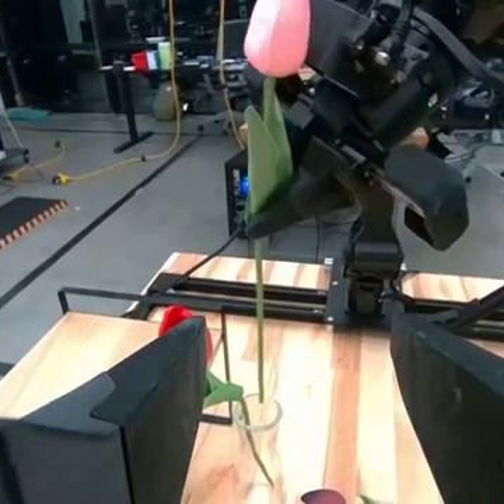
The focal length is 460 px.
1. What distance lies between the pink tulip at (277, 32) and the tips of the gripper (inches)? Roughly is fine. Leave out the unit.
7
